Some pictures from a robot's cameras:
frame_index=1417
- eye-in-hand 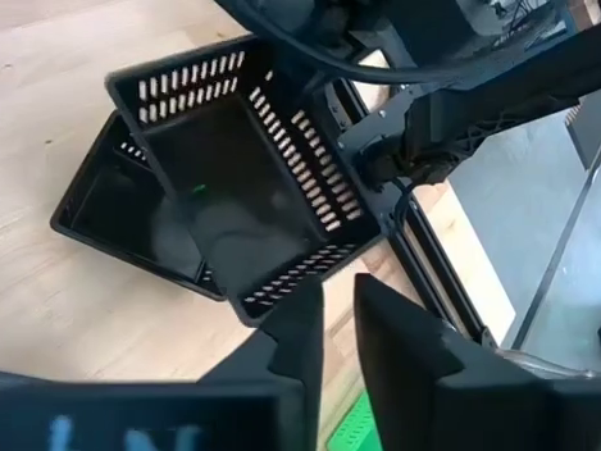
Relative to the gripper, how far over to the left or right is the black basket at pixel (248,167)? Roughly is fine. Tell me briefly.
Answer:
Approximately 5 cm left.
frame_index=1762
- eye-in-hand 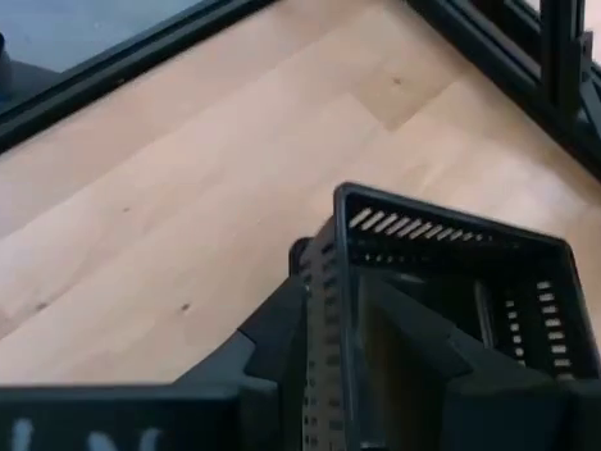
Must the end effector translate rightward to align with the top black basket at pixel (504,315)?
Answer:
Yep.
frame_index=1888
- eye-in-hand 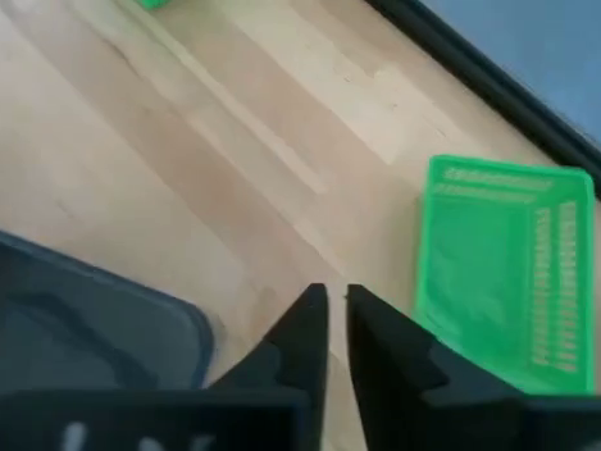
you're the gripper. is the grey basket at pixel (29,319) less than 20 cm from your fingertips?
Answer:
Nope.
